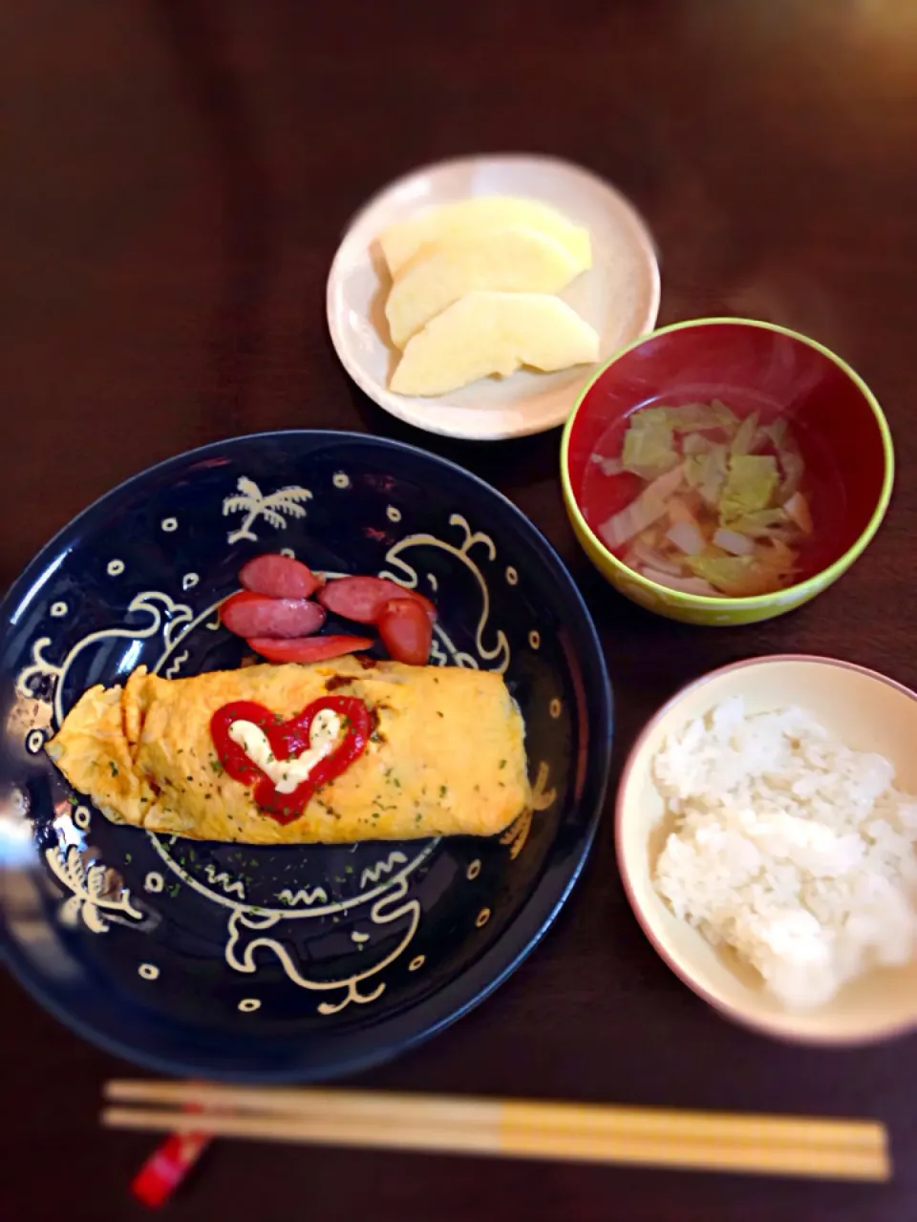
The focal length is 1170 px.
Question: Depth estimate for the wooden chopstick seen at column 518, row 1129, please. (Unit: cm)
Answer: About 34.9 centimeters

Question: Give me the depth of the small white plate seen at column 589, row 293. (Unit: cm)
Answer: About 43.7 centimeters

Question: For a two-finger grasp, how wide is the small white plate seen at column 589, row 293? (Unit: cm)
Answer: About 12.5 centimeters

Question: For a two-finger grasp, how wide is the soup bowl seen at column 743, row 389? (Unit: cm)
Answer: About 10.9 centimeters

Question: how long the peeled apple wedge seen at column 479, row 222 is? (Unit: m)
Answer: About 0.077 meters

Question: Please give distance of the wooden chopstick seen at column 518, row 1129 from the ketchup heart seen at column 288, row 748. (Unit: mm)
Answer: About 139 millimeters

